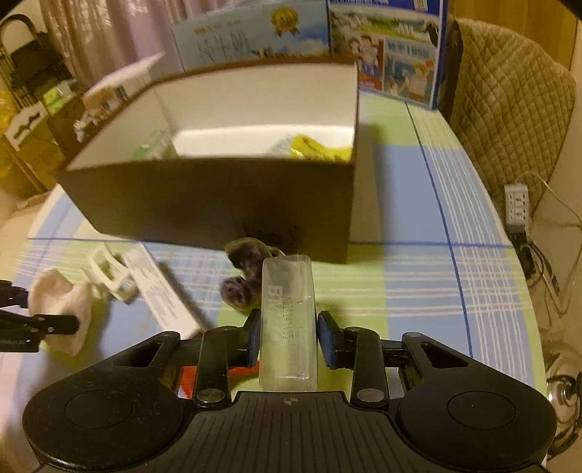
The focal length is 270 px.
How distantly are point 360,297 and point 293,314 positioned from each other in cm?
11.9

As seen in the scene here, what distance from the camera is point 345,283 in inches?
9.52

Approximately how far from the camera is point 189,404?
0.178 ft

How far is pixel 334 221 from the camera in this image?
20.4cm

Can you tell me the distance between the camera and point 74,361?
21.4cm

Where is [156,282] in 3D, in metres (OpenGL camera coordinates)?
(-0.119, -0.028, -0.219)

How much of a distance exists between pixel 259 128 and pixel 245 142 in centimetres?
4.2

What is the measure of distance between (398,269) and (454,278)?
0.06 meters

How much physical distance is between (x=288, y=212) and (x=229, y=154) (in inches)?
8.73

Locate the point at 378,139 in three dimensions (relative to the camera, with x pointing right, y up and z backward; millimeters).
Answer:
(129, 163, -360)

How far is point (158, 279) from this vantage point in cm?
22.1

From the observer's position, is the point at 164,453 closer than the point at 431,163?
Yes

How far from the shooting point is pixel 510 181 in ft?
1.81

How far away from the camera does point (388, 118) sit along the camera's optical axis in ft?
1.29

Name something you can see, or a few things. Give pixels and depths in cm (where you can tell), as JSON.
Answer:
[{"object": "clear case", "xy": [287, 327]}, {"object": "tabletop", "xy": [418, 276], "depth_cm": 23.5}, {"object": "brown cardboard box", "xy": [218, 196], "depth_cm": 20.7}]

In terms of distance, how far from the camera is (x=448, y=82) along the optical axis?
41.7 centimetres

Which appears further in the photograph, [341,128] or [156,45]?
[156,45]

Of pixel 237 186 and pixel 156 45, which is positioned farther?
pixel 156 45
